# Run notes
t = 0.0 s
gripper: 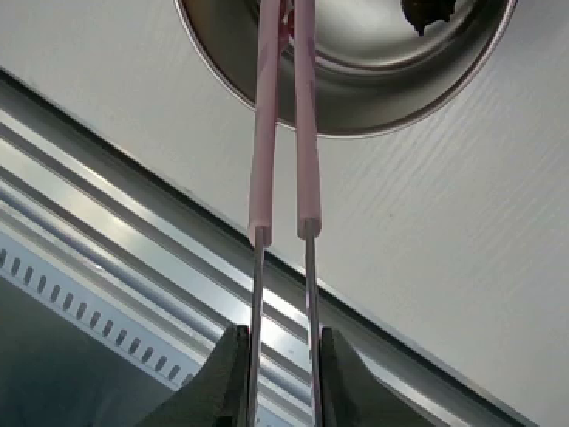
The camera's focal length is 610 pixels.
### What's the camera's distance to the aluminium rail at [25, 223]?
approx. 39.1 cm

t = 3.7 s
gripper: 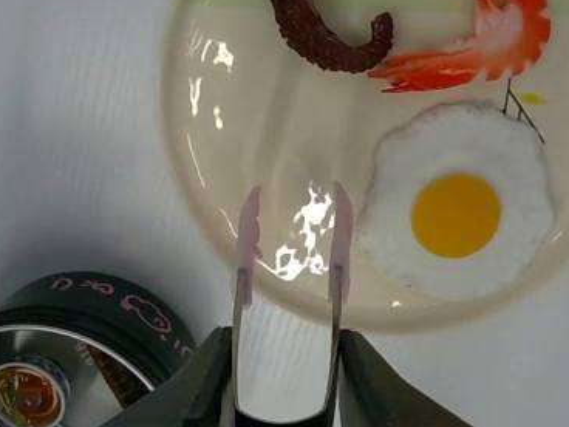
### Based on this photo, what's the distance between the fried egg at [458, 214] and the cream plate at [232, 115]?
approx. 11.0 cm

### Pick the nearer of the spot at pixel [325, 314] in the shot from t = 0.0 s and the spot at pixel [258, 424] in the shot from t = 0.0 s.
the spot at pixel [325, 314] in the shot from t = 0.0 s

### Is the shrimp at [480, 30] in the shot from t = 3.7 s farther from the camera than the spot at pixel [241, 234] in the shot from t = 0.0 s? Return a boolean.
false

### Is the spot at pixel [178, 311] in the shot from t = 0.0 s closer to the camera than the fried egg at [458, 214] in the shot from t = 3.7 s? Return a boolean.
false

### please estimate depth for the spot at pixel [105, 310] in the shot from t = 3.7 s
approx. 27.0 cm

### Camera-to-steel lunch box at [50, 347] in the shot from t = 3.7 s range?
approx. 32.1 cm

